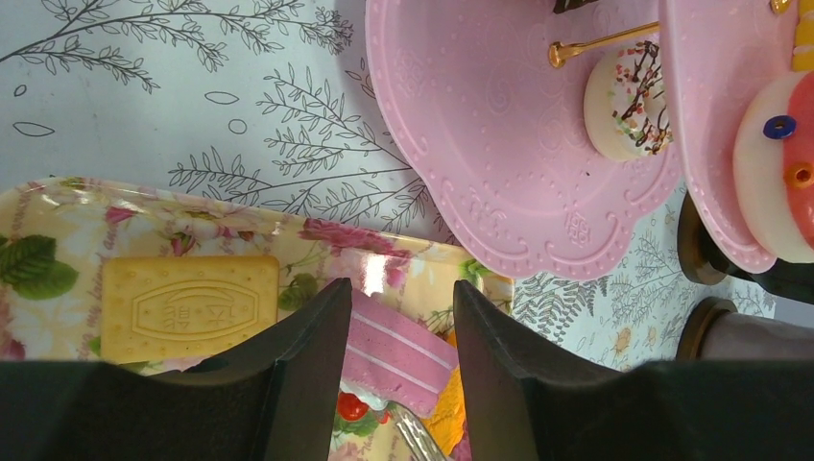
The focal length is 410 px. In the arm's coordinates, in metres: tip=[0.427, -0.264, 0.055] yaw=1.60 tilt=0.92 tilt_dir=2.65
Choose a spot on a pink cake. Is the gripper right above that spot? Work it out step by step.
Pink cake: at (398, 351)
Spot straight below the gripper: (352, 268)
Error right in the image ≈ 0.015 m
Error up in the image ≈ -0.036 m
Image right, in the arm's axes = (cos(yaw), sin(yaw)) = (cos(1.60), sin(1.60)) = (-0.029, 1.000)
Image up, in the arm's axes = (-sin(yaw), cos(yaw)) = (-1.000, -0.029)
Move = error right × image right + error up × image up = 0.015 × (-0.029, 1.000) + (-0.036) × (-1.000, -0.029) = (0.036, 0.016) m
Target = tip + move = (0.427, -0.264) + (0.036, 0.016) = (0.463, -0.248) m
Distance to move = √(0.036² + 0.016²) = 0.039 m
Lined up (within 0.02 m)? 0.039 ≥ 0.02, so no
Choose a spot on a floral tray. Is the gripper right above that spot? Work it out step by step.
Floral tray: at (58, 211)
Spot straight below the gripper: (352, 268)
Error right in the image ≈ -0.100 m
Error up in the image ≈ 0.029 m
Image right, in the arm's axes = (cos(yaw), sin(yaw)) = (cos(1.60), sin(1.60)) = (-0.029, 1.000)
Image up, in the arm's axes = (-sin(yaw), cos(yaw)) = (-1.000, -0.029)
Move = error right × image right + error up × image up = -0.100 × (-0.029, 1.000) + 0.029 × (-1.000, -0.029) = (-0.026, -0.101) m
Target = tip + move = (0.427, -0.264) + (-0.026, -0.101) = (0.401, -0.365) m
Distance to move = √((-0.026)² + (-0.101)²) = 0.104 m
Lined up (within 0.02 m)? 0.104 ≥ 0.02, so no
